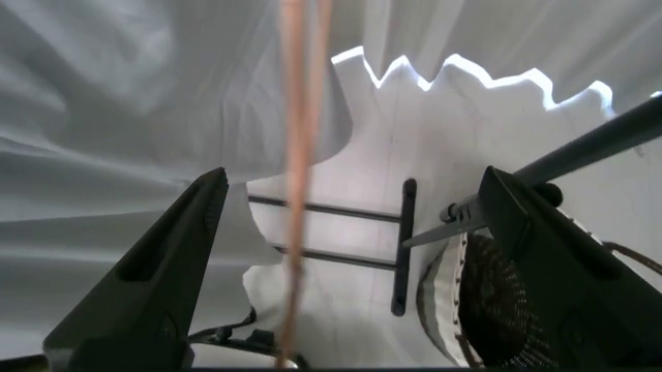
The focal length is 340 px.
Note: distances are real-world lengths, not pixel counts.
distance from the spot at (437, 353) to the spot at (349, 280) is roughly 31.9 cm
distance from the spot at (377, 73) to the spot at (535, 347) is roughly 93.8 cm
distance from the spot at (638, 84) to the spot at (358, 175) is roughly 88.1 cm
From the viewpoint of this photo, the spot at (377, 73) is 114.1 cm away.
The distance from the camera to the spot at (638, 84) comes out to 98.5 cm.
